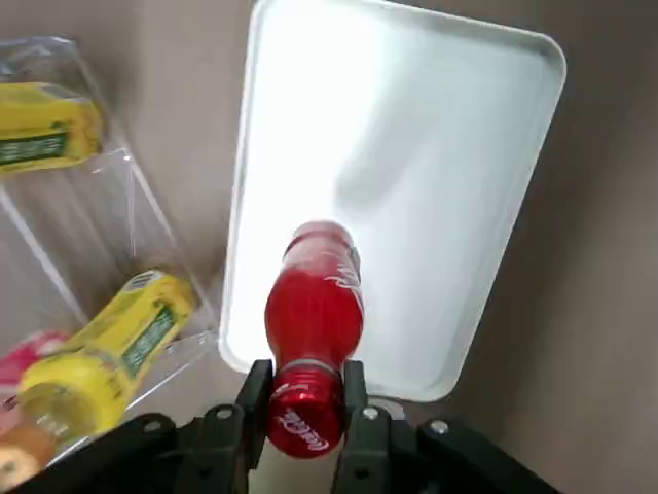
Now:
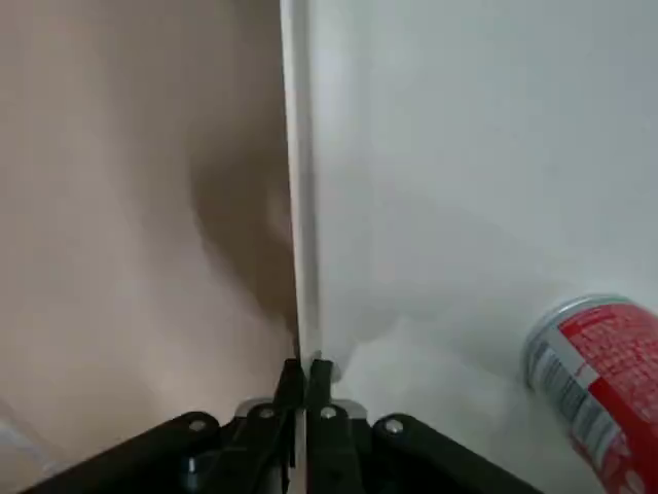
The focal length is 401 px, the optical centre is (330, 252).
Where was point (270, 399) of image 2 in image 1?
on the gripper
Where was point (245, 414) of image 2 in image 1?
on the gripper
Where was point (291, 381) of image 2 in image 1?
on the gripper
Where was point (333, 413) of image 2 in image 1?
on the gripper
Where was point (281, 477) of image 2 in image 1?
on the gripper
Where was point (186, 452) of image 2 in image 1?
on the gripper
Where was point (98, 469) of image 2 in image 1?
on the gripper
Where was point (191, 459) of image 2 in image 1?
on the gripper
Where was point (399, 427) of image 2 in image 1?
on the gripper
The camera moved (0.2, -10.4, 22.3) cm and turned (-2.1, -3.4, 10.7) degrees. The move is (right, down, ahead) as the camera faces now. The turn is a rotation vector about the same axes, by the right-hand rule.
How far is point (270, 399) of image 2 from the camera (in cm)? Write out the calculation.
In image 1: it moves with the camera, so can't triangulate
Estimated depth ≈ 12.2 cm
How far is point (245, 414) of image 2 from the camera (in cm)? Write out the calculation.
In image 1: it moves with the camera, so can't triangulate
Estimated depth ≈ 10.9 cm
